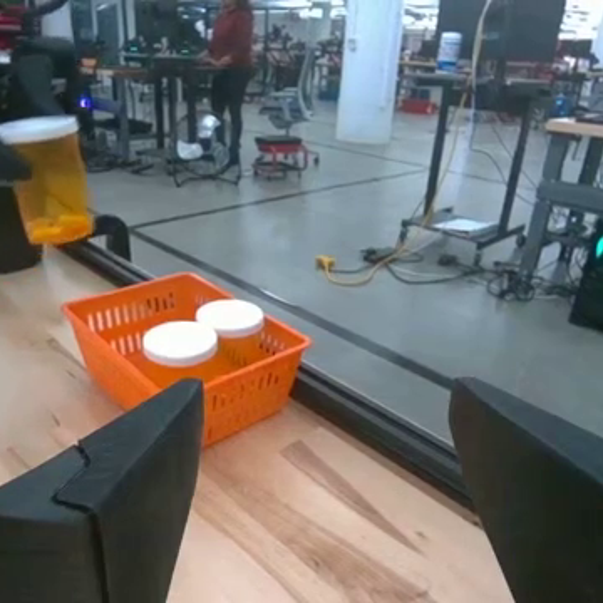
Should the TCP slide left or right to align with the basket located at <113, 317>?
left
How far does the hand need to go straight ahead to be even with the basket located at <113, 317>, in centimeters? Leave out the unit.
29.2
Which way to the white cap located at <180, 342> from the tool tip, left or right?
left
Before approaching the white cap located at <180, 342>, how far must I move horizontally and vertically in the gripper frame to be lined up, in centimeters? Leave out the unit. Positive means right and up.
(-6.9, -8.1)
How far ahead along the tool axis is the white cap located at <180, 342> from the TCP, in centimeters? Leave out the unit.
20.5
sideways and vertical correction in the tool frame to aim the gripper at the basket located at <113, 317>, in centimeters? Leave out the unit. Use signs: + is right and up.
(-13.7, -10.0)
